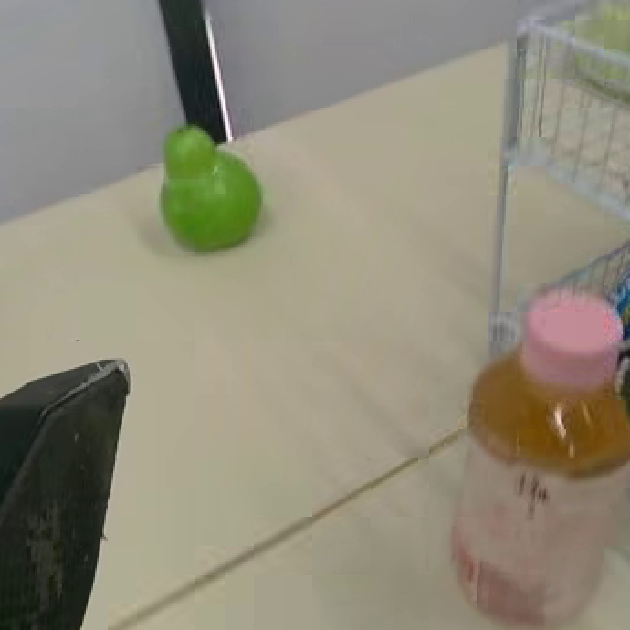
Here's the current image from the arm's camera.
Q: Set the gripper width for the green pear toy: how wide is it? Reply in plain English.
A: I'd put it at 70 millimetres.
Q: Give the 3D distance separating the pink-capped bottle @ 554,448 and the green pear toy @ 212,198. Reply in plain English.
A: Around 332 millimetres, point to point.
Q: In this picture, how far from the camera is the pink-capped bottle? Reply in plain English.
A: 229 millimetres, roughly.
